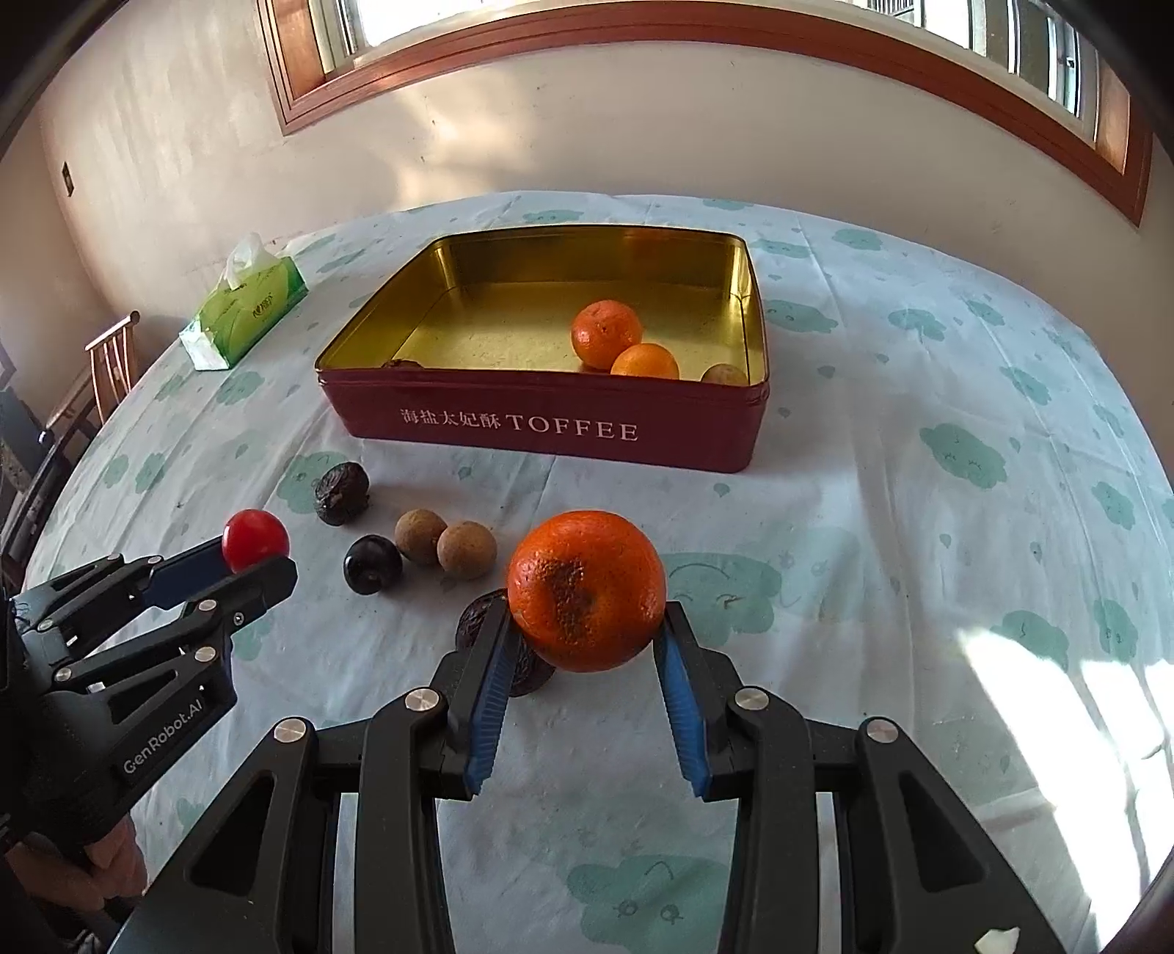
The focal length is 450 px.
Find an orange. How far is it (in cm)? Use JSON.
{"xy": [585, 577], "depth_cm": 10.2}
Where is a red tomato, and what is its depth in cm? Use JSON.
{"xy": [254, 534], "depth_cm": 14.4}
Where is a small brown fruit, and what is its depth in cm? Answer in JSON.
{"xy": [417, 531], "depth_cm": 17.6}
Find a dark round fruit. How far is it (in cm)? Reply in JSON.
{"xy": [373, 564], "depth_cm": 17.3}
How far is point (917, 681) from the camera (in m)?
0.134
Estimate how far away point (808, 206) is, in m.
0.477
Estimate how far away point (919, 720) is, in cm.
12.5
